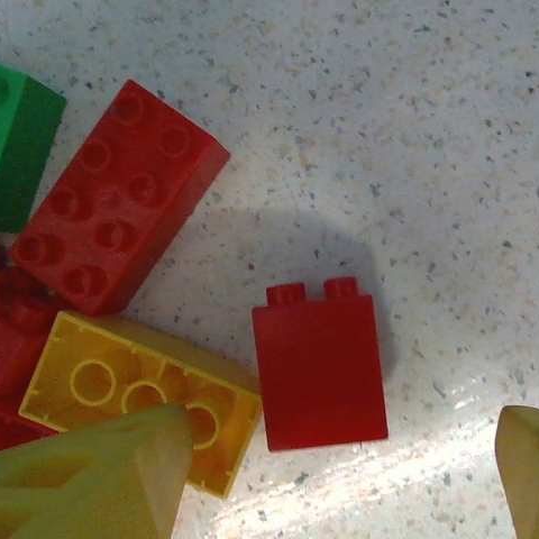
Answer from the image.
### In a left-right mirrored copy of the photo, which side of the long red brick @ <117, 197> is the small red brick @ <320, 365> on, left or right?
left

### If the green brick @ <10, 140> switched sides relative to the gripper, would it end up on the camera's left?
no

### Measuring how far the green brick @ <10, 140> is from the small red brick @ <320, 365>, with the tape's end hooked on the small red brick @ <320, 365>, which way does the tape run across the photo: right or left?
left

### Relative to the gripper in the camera image, which side does the long red brick @ <117, 197> occupy, right or left?
left

